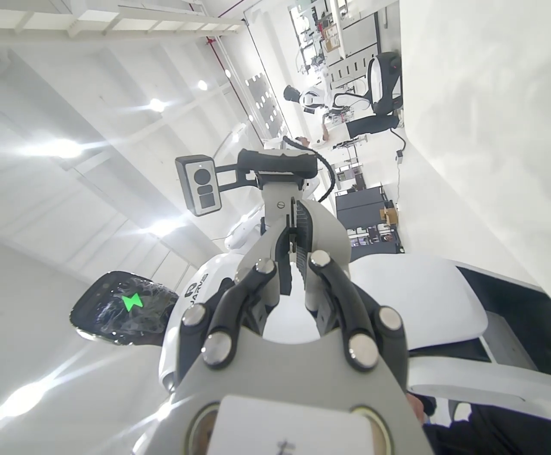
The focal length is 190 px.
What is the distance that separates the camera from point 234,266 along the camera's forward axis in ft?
1.549

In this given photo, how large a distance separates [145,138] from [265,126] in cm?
360.8

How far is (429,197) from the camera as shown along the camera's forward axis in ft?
7.810

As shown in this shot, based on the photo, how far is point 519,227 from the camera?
0.734ft

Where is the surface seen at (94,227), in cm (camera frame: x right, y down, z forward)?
(-344.1, 25.7, 333.9)

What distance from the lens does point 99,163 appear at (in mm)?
3405

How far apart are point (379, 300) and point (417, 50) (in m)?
0.482

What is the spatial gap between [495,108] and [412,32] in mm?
284

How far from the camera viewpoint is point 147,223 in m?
4.013

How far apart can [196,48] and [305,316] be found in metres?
7.136

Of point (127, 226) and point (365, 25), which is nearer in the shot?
point (365, 25)

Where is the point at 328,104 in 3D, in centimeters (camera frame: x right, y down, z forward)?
(50.6, -149.7, 264.2)

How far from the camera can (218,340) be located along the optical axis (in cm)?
5.9

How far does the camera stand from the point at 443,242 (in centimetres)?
227.8

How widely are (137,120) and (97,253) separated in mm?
2655

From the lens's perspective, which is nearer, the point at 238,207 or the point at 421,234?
the point at 421,234

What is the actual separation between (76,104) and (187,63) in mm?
2752

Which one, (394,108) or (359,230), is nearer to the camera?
(394,108)

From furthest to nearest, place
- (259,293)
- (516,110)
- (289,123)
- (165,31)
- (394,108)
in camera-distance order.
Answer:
(289,123)
(165,31)
(394,108)
(516,110)
(259,293)

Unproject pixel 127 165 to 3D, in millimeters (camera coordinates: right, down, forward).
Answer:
(-3155, -912, 3673)

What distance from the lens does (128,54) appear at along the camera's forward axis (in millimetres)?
3859

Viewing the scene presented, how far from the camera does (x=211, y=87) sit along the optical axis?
17.906ft

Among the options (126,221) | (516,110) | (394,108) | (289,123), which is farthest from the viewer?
(289,123)
